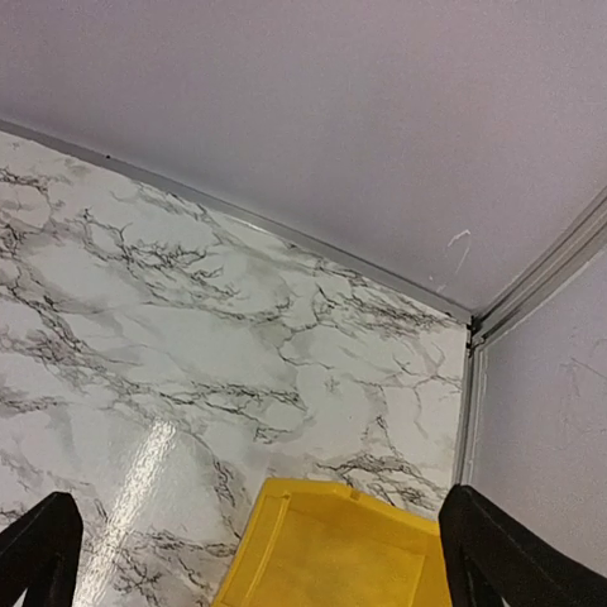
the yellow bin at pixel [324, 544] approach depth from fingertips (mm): 136
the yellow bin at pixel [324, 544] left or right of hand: right
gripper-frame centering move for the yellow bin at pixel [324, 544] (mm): right 53, then down 231
